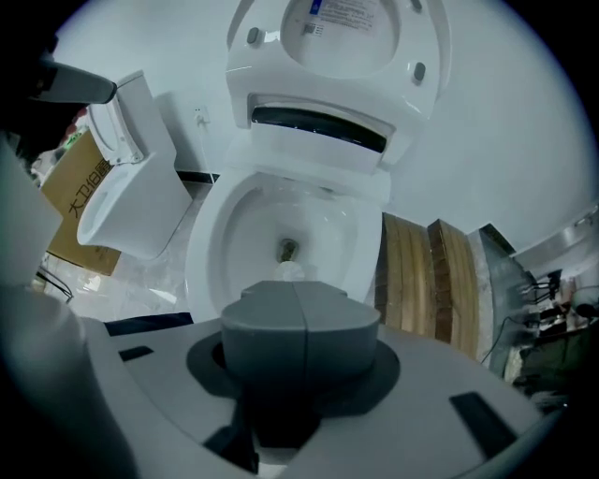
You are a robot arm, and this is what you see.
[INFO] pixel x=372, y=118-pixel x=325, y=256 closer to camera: pixel x=372, y=118
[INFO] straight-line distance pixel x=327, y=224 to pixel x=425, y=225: 756 mm
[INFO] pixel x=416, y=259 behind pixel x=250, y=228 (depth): 202 mm
